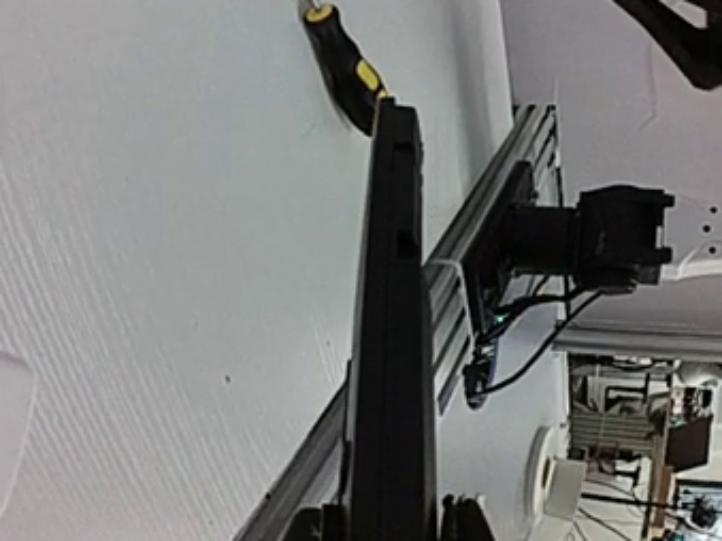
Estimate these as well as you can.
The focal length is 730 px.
Question: From the point at (401, 539), how far is the point at (307, 414), in centimeters? Round it. Number only.
Answer: 32

Question: The point at (401, 539): less than 3.9 cm from camera?
Answer: no

Question: Measure the point at (501, 7) to the point at (435, 73), straight line. In centimeters, please. Round it. Number only.
Answer: 24

Question: Can you tell how far the point at (501, 7) is from the camera, in centimeters? Round it. Number only.
Answer: 70

Question: Is the camera more than 70 cm away from the point at (448, 384)?
Answer: no

Question: In this picture, how far from the camera is the point at (211, 252), in centimeters? Round it. Number only.
Answer: 31

Question: How much distance lies between the point at (211, 252) and the point at (273, 356), point to point, in centimeters? Round it. Number only.
Answer: 7

